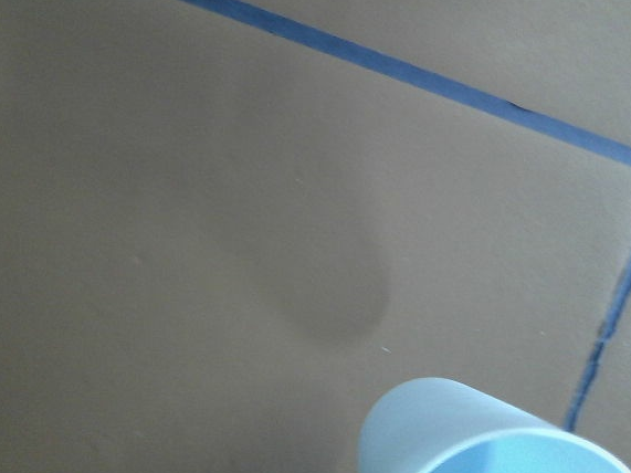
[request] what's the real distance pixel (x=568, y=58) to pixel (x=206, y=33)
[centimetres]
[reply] About 19.3 centimetres, straight-line.
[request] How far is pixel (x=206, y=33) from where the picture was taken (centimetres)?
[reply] 26.1 centimetres from the camera.
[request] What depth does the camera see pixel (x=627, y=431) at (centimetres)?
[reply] That's 29.7 centimetres.
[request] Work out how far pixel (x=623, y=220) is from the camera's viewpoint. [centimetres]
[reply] 28.6 centimetres, roughly.
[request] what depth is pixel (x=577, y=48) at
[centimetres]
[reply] Estimated at 27.6 centimetres.
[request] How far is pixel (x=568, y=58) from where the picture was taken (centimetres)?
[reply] Estimated at 27.6 centimetres.
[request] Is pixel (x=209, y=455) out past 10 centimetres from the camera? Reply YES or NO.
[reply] YES.
